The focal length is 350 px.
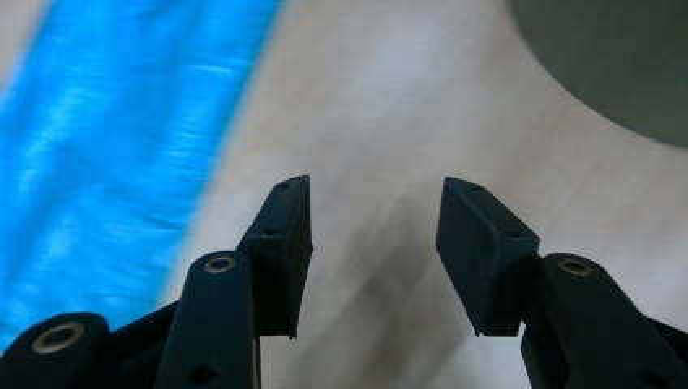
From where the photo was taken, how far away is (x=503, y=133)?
0.134m

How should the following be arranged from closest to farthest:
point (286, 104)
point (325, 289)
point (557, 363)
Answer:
point (557, 363), point (325, 289), point (286, 104)

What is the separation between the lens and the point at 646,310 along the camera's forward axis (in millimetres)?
113

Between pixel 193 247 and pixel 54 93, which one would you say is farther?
pixel 54 93

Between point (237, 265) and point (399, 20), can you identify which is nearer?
point (237, 265)

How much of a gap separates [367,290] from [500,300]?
57 mm

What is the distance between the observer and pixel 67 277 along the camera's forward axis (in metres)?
0.142

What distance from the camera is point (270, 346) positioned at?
12.5 cm

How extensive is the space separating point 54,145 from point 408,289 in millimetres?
169

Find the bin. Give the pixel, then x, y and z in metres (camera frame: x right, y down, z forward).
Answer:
(617, 55), at (0.107, -0.054, 0.136)

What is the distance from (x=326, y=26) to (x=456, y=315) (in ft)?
0.429

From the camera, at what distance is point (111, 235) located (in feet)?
0.473

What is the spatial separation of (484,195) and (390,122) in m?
0.062

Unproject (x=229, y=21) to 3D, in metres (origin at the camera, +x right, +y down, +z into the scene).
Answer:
(-0.054, -0.082, 0.165)

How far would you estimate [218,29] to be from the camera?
16.5cm

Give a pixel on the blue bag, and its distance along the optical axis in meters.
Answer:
(104, 162), 0.154 meters

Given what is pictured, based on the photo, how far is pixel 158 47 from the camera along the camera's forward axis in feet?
0.547

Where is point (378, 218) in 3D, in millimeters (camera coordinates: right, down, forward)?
(13, 9, 132)

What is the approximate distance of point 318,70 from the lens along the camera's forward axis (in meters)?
0.152
